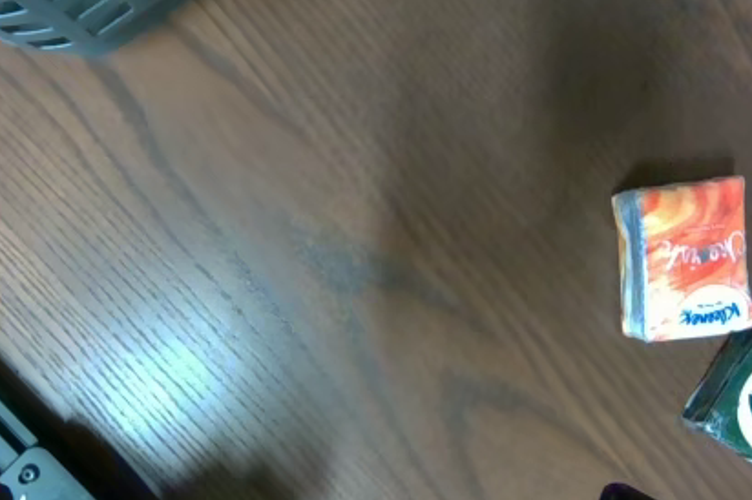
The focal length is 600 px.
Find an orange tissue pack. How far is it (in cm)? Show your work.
Location: (681, 219)
Endpoints: (677, 185), (690, 336)
Size in the image = √((690 - 677)² + (336 - 185)²) = 152 px
Actual size ≈ 7.1 cm
Distance from the camera = focal length · actual size / size in the image = 600 · 7.1 / 152 = 28.0 cm
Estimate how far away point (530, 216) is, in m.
0.305
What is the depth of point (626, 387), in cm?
30.9
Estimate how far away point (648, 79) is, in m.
0.298
